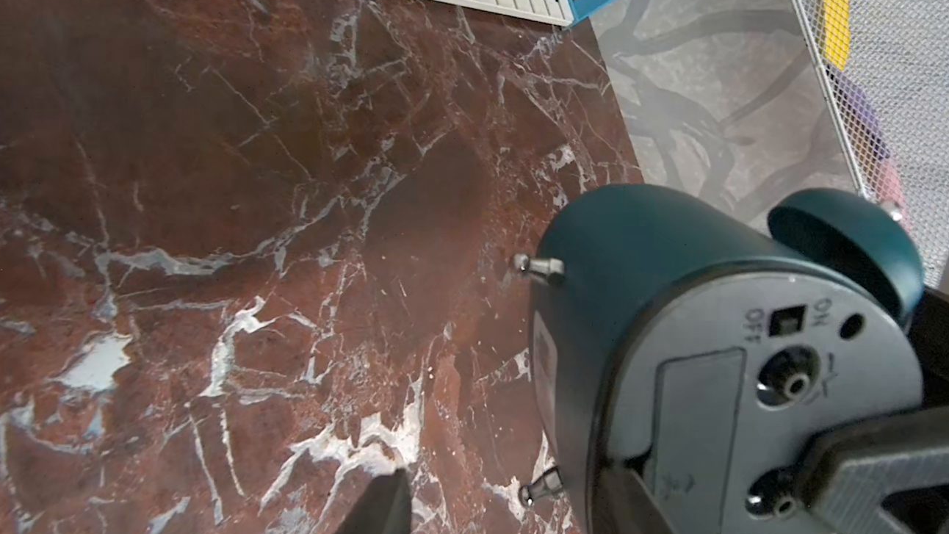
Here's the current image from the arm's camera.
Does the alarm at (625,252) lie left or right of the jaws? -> right
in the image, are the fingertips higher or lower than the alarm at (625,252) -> lower
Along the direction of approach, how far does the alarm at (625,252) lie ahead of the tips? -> roughly 3 cm
